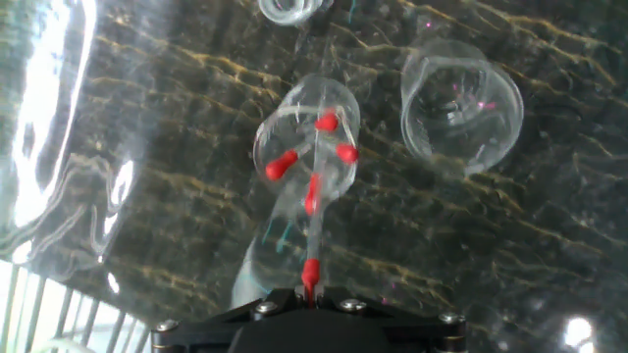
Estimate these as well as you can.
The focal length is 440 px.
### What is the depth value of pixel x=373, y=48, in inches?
I'd say 16.3 inches.

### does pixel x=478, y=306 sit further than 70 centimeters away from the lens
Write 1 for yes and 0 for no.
0

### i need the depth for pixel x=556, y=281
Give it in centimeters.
That's 49.0 centimeters.

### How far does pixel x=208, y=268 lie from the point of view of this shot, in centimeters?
It's about 55.4 centimeters away.

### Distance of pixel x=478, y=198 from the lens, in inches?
That's 18.2 inches.

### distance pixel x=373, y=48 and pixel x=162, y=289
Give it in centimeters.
Approximately 40.5 centimeters.

